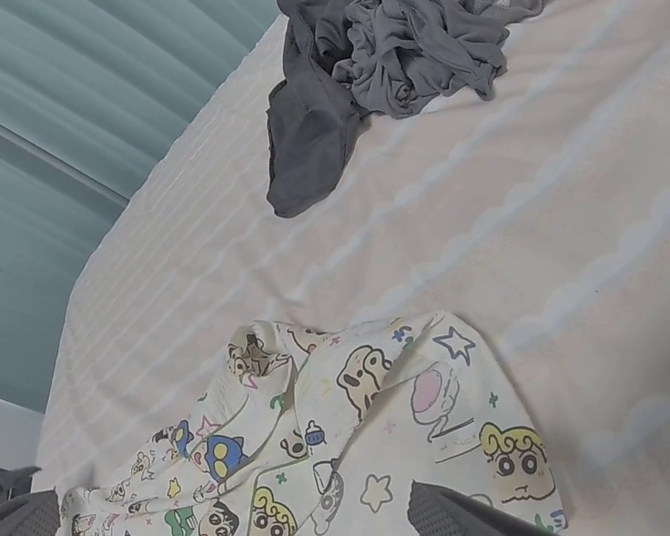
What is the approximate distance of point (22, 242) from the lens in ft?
4.12

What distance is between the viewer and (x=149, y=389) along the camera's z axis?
447mm

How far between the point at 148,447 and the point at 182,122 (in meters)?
1.28

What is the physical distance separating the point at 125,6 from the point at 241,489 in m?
1.45

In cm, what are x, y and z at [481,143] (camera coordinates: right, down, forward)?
(12.1, -10.0, 30.3)

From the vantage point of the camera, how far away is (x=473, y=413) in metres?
0.20

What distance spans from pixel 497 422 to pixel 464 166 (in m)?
0.20

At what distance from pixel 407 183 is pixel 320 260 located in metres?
0.10

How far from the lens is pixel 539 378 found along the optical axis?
0.20 m

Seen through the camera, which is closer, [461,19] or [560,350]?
[560,350]

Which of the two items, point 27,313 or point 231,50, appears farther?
point 27,313

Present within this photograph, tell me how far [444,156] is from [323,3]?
28.4 centimetres

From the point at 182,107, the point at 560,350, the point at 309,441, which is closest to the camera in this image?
the point at 560,350

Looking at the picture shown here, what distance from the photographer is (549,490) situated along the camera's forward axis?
15.9cm

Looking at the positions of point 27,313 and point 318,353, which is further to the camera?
point 27,313

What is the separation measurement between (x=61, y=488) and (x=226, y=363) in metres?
0.52

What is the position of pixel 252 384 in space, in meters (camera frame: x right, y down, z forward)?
(-0.063, 0.093, 0.286)

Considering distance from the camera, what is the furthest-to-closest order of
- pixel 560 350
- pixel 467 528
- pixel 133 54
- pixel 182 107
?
pixel 182 107
pixel 133 54
pixel 560 350
pixel 467 528

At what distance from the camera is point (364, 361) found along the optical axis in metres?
0.23

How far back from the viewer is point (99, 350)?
66.2cm

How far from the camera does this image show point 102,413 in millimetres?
508

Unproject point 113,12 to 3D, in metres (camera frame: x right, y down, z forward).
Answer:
(-0.682, -0.905, 0.994)

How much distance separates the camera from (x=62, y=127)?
110.5cm
